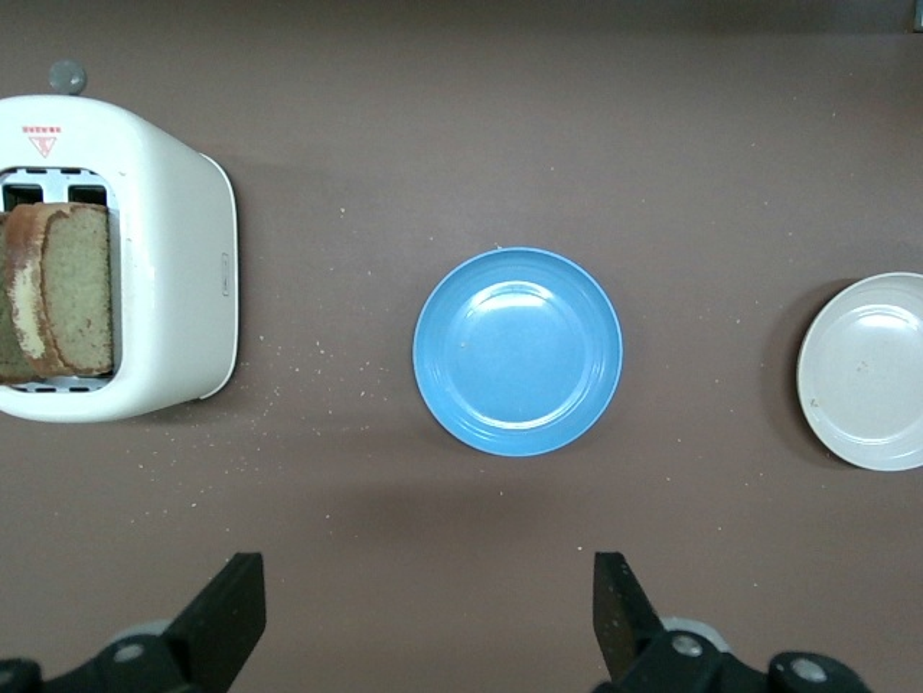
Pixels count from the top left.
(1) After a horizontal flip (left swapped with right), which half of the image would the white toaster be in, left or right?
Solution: Right.
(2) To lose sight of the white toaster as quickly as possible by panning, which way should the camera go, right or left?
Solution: Right.
